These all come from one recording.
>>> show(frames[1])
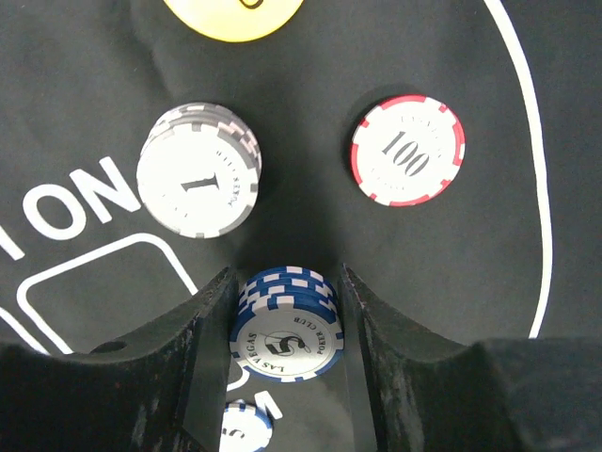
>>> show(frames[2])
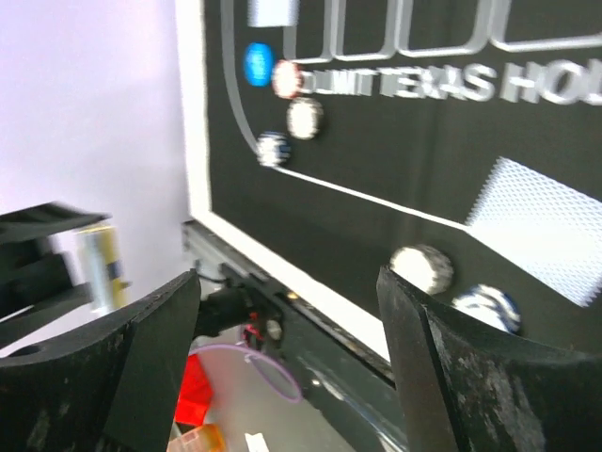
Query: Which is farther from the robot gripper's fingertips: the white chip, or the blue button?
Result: the blue button
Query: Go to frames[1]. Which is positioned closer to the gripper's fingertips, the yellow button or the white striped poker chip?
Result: the white striped poker chip
